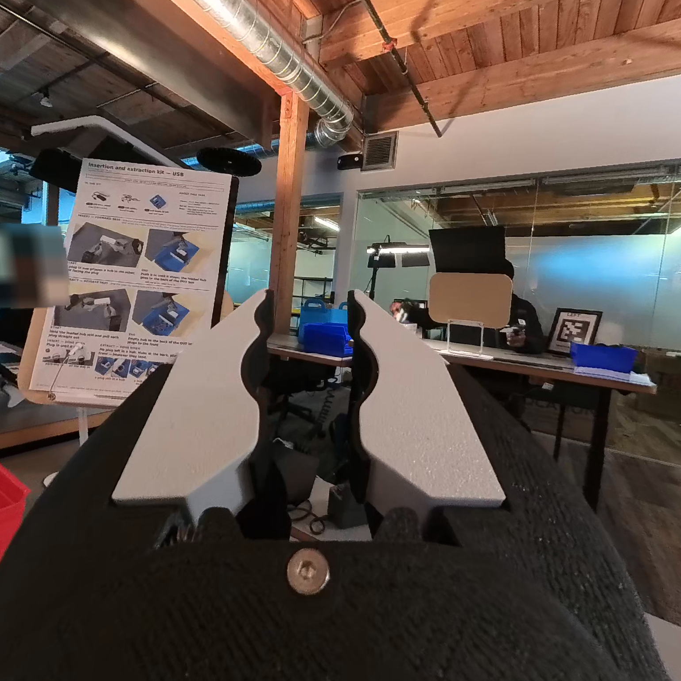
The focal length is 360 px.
The distance from the camera to the spot at pixel x=402, y=583 is 0.05 m.
The distance from the camera to the spot at pixel x=535, y=429 is 3.64 m.
Measured point to point, the spot at pixel x=535, y=429 and the spot at pixel x=550, y=260 are 1.60 m apart.
In terms of distance to the camera, between the spot at pixel x=661, y=564 and the spot at pixel x=550, y=260 the larger belongs to the spot at pixel x=550, y=260.
The spot at pixel x=671, y=284 appears at a camera distance of 3.08 m.
The real-world distance between the spot at pixel x=661, y=564 and the spot at pixel x=633, y=30 is approximately 3.77 m.
